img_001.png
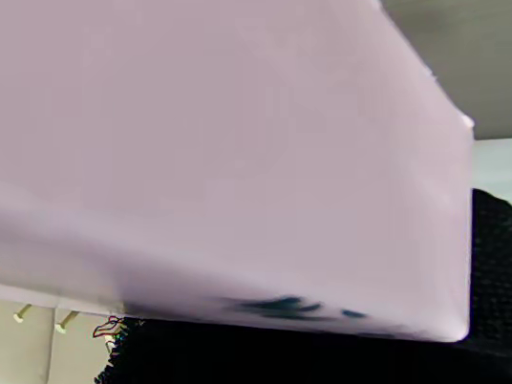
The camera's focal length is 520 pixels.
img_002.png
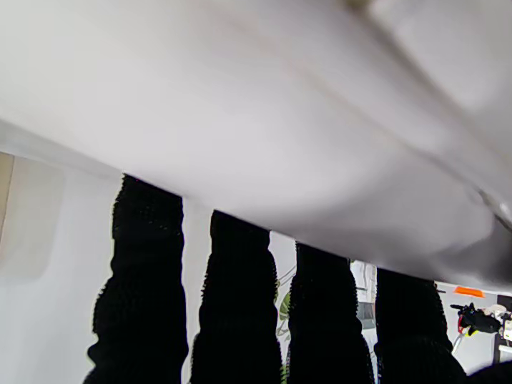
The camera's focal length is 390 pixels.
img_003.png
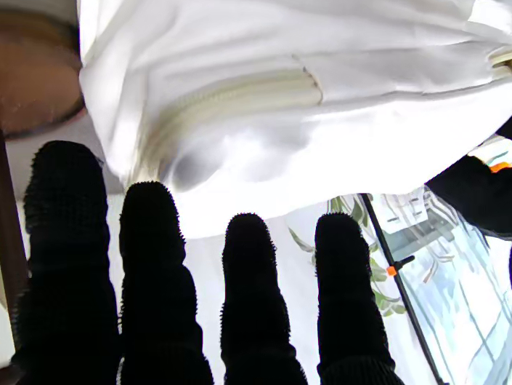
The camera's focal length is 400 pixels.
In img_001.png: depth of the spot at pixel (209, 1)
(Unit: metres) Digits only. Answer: 0.061
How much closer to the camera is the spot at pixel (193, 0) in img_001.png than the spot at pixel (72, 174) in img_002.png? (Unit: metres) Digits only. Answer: 0.399
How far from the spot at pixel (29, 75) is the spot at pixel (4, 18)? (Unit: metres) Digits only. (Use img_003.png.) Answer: 0.036
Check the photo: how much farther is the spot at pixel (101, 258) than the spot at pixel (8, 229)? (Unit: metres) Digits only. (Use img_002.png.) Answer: 0.084
